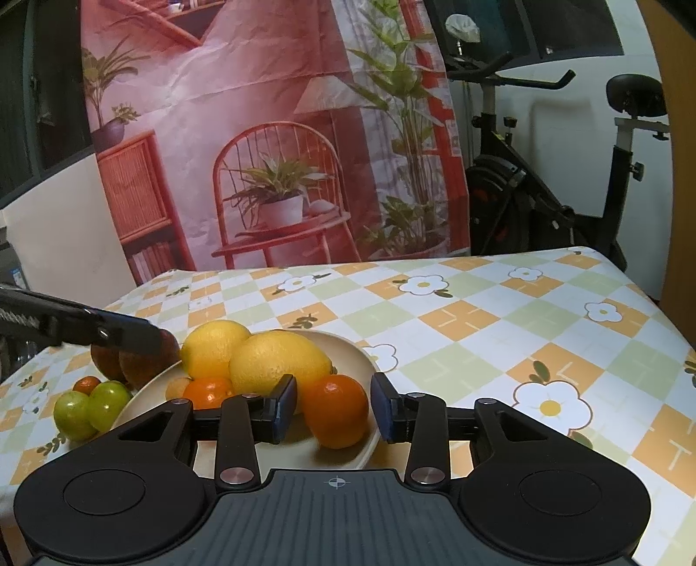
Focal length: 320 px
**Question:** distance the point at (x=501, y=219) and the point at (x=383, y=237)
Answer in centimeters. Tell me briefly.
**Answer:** About 49.2cm apart.

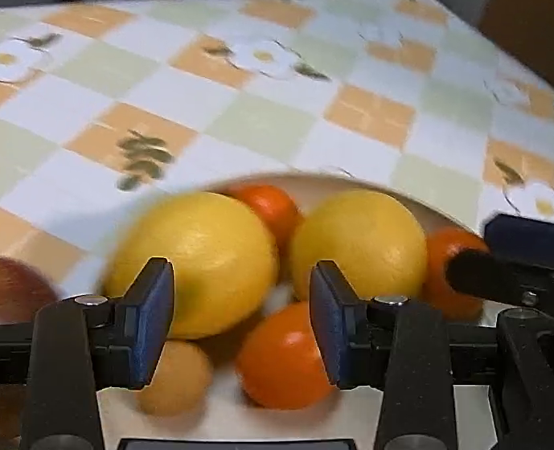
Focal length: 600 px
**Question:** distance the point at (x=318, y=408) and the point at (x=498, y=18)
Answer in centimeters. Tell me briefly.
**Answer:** About 73.8cm apart.

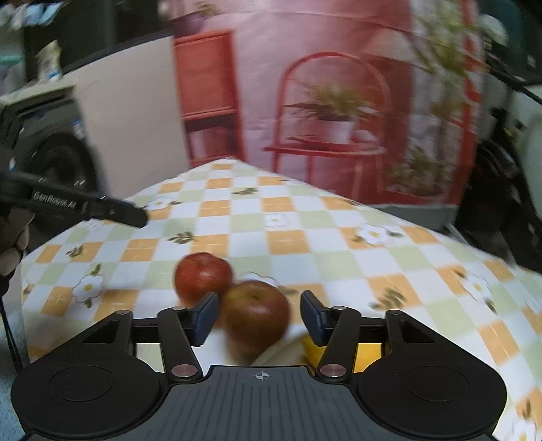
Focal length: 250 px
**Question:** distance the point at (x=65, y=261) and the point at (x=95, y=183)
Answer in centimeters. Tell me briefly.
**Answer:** About 95.7cm apart.

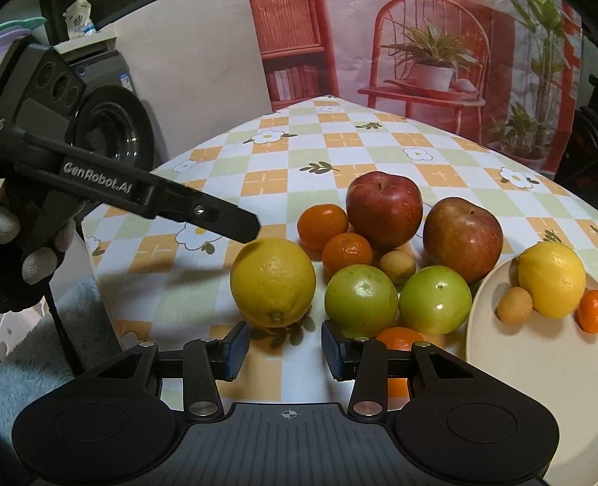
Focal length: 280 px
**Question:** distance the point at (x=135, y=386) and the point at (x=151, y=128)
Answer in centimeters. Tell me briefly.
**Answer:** About 130.8cm apart.

